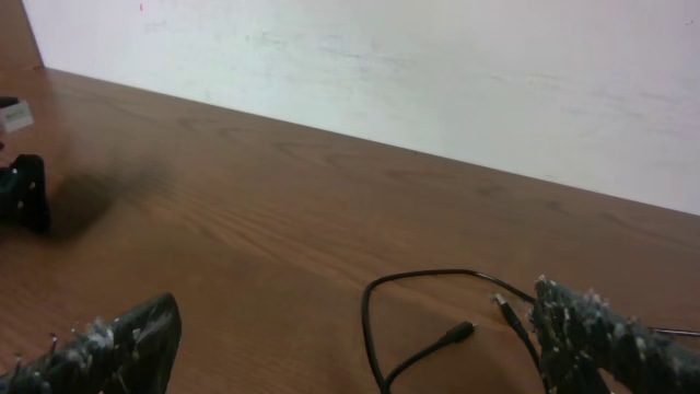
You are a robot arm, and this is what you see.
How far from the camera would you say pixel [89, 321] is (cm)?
That's 27.7 cm.
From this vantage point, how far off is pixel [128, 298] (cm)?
That's 29.9 cm.
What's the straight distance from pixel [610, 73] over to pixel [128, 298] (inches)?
It's about 24.6 in.
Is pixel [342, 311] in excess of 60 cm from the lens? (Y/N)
N
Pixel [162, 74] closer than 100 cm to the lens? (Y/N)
Y
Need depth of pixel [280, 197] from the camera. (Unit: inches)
Around 18.0 in.
